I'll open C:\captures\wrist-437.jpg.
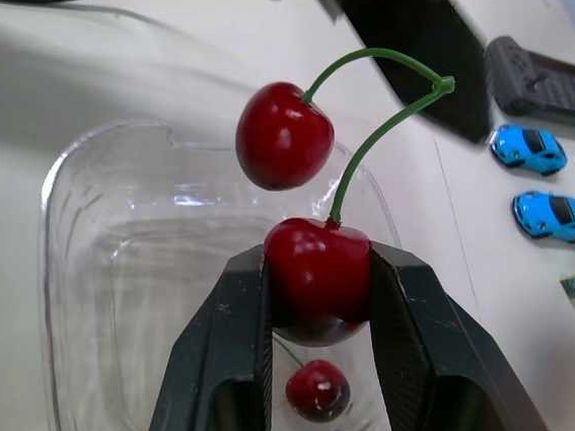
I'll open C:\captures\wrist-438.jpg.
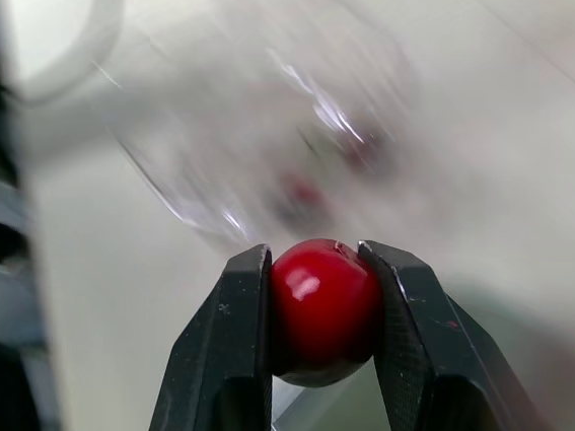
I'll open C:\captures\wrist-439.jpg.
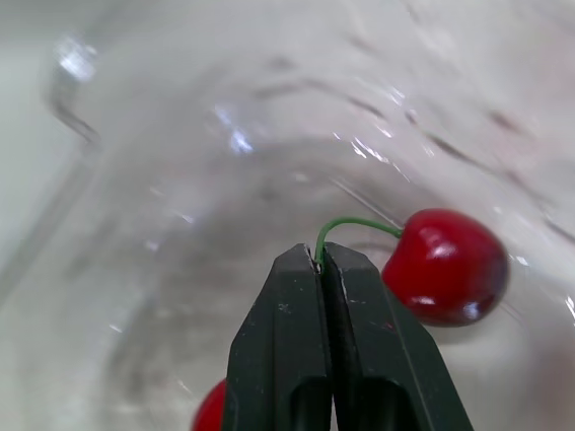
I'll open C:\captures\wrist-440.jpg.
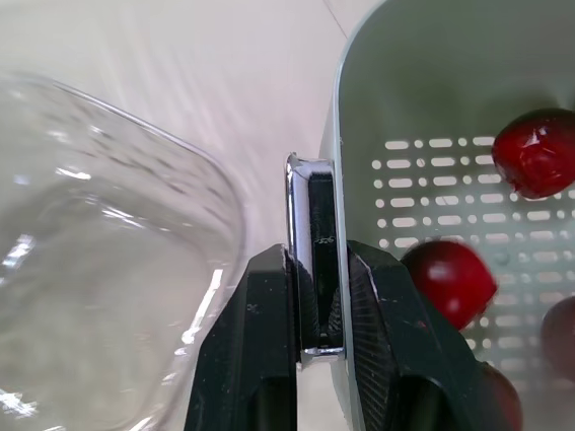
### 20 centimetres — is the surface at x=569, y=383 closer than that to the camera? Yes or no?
yes

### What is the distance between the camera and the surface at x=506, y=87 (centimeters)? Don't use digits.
fourteen centimetres

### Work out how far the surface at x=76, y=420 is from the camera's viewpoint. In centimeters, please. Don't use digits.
nineteen centimetres

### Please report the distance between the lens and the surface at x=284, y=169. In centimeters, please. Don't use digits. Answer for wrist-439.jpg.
fourteen centimetres

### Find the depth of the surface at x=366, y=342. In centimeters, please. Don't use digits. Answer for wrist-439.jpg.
six centimetres

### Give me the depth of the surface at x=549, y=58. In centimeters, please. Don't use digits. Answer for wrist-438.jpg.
twenty-eight centimetres

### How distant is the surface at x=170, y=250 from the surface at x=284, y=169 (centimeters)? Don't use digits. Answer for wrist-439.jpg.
five centimetres

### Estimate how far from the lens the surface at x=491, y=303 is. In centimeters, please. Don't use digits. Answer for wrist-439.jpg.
eleven centimetres

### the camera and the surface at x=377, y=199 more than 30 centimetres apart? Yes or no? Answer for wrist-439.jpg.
no

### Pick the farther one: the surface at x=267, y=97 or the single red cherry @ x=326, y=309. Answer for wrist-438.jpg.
the surface at x=267, y=97

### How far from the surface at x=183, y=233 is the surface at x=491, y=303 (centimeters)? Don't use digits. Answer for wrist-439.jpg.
ten centimetres

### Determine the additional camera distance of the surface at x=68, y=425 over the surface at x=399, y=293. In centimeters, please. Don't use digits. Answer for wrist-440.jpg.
twelve centimetres

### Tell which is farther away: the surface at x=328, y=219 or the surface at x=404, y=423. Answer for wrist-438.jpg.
the surface at x=328, y=219

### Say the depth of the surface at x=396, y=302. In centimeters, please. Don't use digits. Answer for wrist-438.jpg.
seven centimetres

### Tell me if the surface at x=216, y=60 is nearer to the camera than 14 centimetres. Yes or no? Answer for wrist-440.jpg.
no

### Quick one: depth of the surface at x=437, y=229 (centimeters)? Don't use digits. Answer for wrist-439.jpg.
eleven centimetres

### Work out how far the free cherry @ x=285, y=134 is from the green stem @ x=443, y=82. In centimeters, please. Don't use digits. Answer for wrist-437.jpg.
four centimetres

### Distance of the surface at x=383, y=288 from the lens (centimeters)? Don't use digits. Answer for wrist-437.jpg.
eight centimetres

